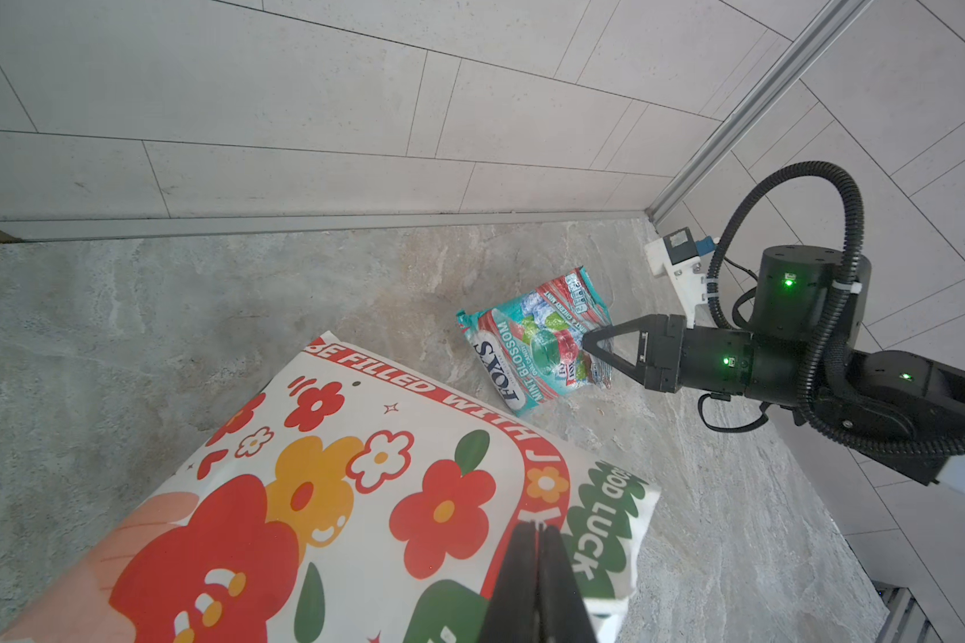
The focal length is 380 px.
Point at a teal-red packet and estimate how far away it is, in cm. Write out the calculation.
Position in the image: (523, 335)
Edge pixels: (525, 294), (562, 394)
Span in pixels = √((562 - 525)² + (394 - 294)²) = 107 px
Actual span ≈ 12.0 cm
Distance = focal length × actual span / span in pixels = 380 × 12.0 / 107 = 42.6 cm
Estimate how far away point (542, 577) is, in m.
0.069
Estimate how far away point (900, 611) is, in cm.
57.6
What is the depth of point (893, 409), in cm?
28.1
